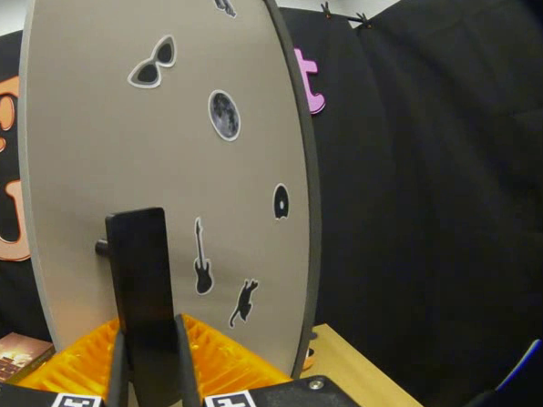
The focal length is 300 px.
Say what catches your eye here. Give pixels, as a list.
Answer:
- black upright handle [143, 291]
- shoe cabinet door [148, 155]

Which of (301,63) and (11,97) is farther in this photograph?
(301,63)

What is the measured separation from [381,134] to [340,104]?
0.20 meters

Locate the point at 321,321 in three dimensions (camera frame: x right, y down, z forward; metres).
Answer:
(0.215, 0.477, 1.006)

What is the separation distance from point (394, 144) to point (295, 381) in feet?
3.68

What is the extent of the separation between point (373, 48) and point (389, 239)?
828mm

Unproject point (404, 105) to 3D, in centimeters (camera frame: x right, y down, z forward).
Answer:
(53.3, -38.9, 98.7)

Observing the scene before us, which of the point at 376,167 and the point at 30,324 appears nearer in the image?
the point at 30,324

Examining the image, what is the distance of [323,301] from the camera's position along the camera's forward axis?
1002 mm

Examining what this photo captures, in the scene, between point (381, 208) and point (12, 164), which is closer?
point (12, 164)

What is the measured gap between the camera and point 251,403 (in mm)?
69

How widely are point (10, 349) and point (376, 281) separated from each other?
1.19 meters

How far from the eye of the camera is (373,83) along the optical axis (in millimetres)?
1034

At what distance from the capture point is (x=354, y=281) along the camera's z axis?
3.378ft

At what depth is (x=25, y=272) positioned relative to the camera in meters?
0.64

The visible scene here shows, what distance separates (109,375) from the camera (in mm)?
80

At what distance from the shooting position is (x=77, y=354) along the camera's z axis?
0.09 metres

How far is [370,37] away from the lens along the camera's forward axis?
1.01 meters
